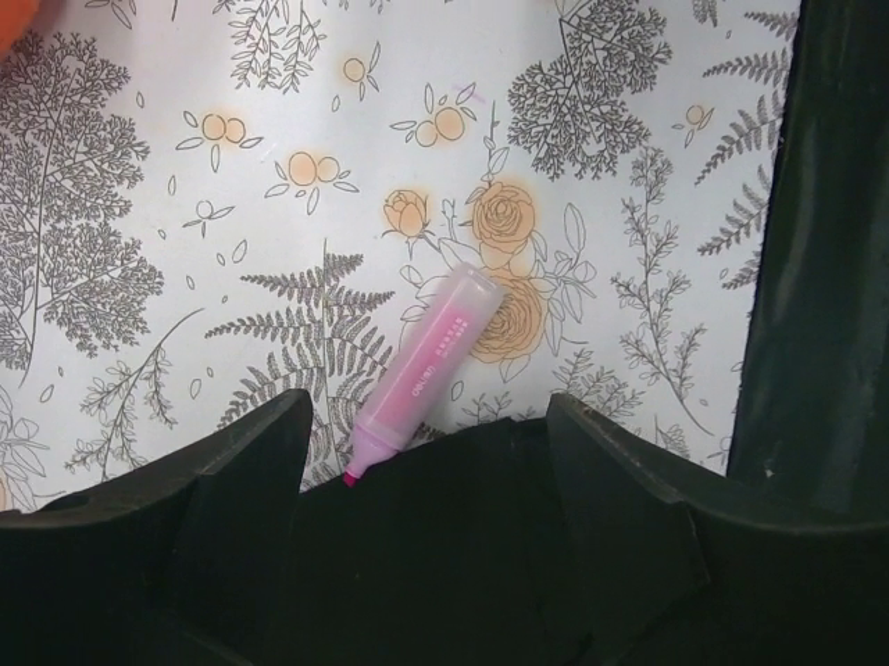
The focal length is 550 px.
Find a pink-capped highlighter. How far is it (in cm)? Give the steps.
Pixel: (442, 339)
Opposite edges: (348, 483), (483, 276)
Span in the image = √((483 − 348)² + (483 − 276)²) = 247 px
Physical span ≈ 10.1 cm
Distance = focal length × physical span / span in the image = 550 × 10.1 / 247 = 22.5 cm
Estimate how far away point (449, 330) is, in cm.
21.5
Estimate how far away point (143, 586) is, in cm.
6.4
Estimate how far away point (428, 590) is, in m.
0.230
